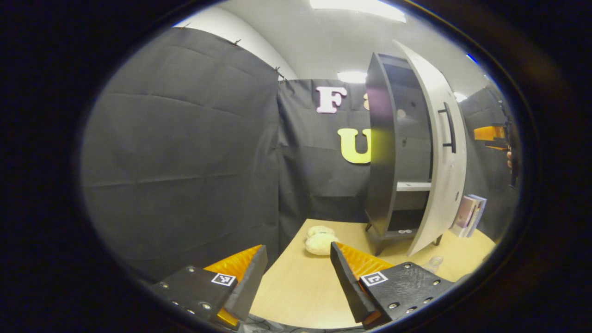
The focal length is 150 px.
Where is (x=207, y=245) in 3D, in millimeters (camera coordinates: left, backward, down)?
(475, -596, 473)

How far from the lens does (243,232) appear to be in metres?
0.842

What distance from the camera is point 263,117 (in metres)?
1.138

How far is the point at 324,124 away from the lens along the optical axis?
125.5 centimetres

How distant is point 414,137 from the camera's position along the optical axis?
60.7 cm

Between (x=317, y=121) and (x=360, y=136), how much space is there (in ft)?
1.346

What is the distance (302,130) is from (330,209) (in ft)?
2.616

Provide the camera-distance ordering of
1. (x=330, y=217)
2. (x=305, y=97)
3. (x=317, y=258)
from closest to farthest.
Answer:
1. (x=317, y=258)
2. (x=330, y=217)
3. (x=305, y=97)

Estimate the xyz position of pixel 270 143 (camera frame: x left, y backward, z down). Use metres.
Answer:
(0.200, -1.189, -0.241)

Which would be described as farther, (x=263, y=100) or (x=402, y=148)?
(x=263, y=100)

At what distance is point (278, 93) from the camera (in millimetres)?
1333

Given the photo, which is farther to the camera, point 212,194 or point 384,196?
point 212,194

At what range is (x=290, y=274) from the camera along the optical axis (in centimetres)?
39.4

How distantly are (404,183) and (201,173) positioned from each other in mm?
952

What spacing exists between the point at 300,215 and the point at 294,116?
3.298ft

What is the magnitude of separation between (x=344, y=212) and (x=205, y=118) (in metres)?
1.220

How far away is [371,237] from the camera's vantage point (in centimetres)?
64.8

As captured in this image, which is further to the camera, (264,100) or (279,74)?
(279,74)

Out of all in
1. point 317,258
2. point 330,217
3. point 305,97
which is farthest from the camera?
point 305,97

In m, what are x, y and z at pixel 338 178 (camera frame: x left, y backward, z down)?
(-0.338, -1.119, 0.087)

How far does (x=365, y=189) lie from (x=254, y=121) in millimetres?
1040

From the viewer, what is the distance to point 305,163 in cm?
118.6

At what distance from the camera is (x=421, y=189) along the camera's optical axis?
15.35 inches
